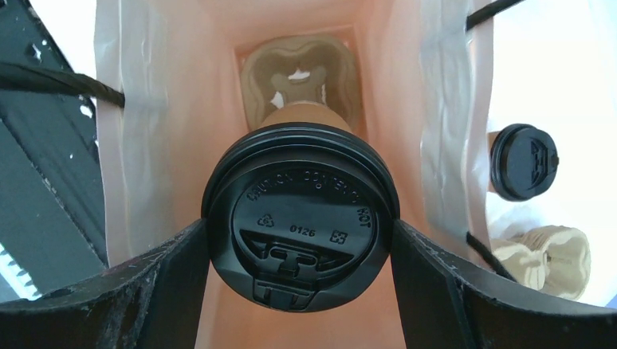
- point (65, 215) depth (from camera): 30.6 cm
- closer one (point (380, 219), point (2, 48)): point (380, 219)
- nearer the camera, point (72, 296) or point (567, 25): point (72, 296)
